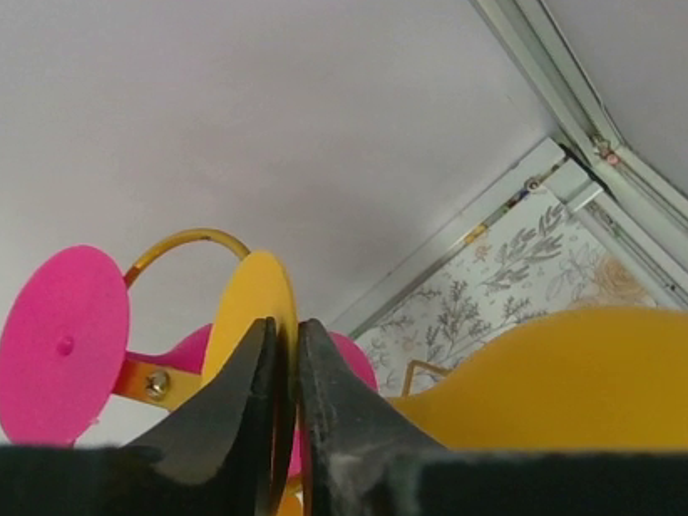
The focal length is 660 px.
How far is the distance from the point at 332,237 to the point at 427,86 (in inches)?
5.66

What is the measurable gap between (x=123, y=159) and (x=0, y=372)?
0.187m

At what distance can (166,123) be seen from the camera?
39.1 centimetres

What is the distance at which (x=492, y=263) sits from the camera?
53.2 cm

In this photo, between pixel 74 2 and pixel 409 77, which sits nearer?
pixel 74 2

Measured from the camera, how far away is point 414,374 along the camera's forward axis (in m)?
0.537

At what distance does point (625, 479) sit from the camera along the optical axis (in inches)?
1.37

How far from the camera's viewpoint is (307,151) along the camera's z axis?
1.511 ft

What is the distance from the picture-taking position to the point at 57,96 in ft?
1.142

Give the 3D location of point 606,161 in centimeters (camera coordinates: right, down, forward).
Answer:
(21.1, -7.8, 54.5)

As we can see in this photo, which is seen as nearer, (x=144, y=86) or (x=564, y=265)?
(x=144, y=86)

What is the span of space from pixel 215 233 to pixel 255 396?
0.127m

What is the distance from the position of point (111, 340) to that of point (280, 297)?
0.100 meters

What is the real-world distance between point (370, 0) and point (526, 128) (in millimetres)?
206

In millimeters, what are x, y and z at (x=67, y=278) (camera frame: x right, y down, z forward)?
(-104, 8, 239)

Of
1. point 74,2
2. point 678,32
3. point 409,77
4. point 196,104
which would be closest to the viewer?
point 678,32

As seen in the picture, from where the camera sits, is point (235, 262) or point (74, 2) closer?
point (74, 2)

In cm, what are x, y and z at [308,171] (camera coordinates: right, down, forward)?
(-2.6, -6.3, 47.5)

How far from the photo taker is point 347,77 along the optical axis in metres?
0.430

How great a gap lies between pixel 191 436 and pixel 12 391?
0.188 meters

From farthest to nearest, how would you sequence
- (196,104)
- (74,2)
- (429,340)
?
1. (429,340)
2. (196,104)
3. (74,2)

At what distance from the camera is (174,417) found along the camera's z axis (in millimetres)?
89

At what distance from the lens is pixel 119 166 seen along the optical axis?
0.399 meters
